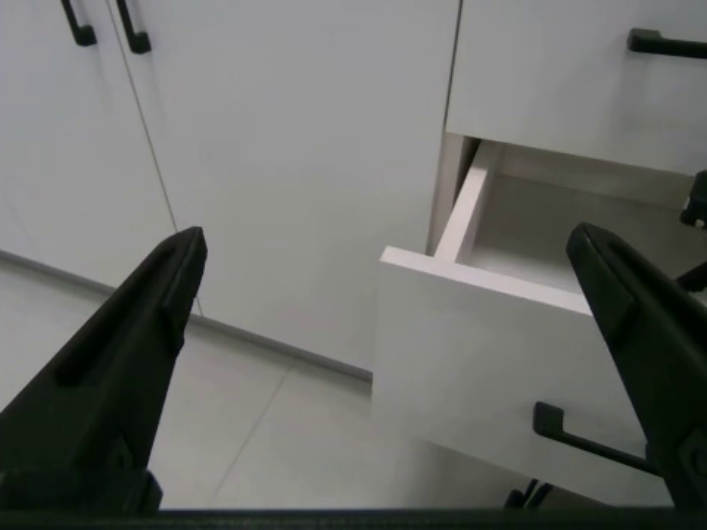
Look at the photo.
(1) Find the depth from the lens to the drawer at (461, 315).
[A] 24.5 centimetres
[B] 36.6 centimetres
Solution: B
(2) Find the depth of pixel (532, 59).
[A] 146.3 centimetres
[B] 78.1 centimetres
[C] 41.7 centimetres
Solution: C
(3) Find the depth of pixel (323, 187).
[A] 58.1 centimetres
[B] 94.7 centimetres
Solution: A
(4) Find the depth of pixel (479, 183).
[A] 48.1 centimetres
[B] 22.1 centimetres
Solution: A
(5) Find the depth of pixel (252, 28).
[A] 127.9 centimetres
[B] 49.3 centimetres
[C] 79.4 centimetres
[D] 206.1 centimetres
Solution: B
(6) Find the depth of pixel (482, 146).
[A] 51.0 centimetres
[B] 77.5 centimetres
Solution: A
